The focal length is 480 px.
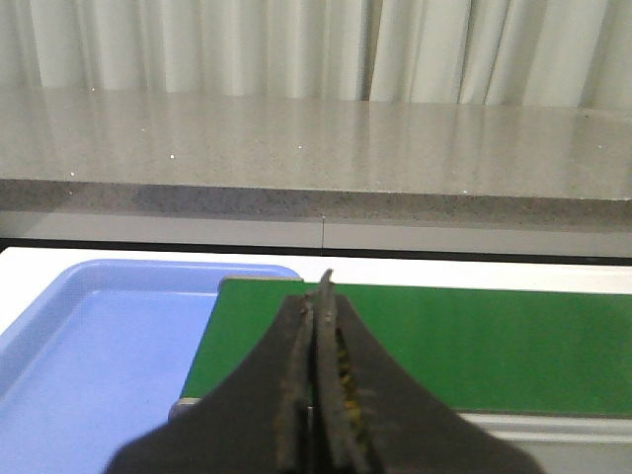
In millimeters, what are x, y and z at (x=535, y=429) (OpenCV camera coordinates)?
(144, 140, 321)

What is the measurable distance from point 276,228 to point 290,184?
6.5 centimetres

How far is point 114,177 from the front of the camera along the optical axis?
0.618 metres

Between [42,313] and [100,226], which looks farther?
[100,226]

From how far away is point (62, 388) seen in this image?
0.410 meters

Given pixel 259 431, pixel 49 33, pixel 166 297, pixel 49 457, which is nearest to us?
pixel 259 431

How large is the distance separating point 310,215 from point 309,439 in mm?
541

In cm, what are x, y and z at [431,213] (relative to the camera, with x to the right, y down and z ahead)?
(14.5, -0.2, 61.7)

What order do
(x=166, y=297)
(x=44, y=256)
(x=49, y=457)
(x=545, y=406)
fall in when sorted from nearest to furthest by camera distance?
(x=545, y=406) < (x=49, y=457) < (x=166, y=297) < (x=44, y=256)

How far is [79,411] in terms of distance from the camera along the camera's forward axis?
389 mm

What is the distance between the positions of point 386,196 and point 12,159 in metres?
0.514

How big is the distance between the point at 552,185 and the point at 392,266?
0.235 metres

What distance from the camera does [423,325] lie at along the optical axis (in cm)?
39.9

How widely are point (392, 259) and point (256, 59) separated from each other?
64.6cm

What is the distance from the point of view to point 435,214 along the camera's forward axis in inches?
24.30

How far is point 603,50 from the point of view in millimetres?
1124

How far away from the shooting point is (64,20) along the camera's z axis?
3.464 ft

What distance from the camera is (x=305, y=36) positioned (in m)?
1.069

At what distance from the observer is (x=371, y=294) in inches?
17.21

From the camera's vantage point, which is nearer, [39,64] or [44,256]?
[44,256]

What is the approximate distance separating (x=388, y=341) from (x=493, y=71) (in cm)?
92.9

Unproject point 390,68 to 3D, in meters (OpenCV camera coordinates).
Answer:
(0.169, -0.336, 1.114)

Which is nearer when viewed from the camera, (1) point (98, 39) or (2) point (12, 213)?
(2) point (12, 213)
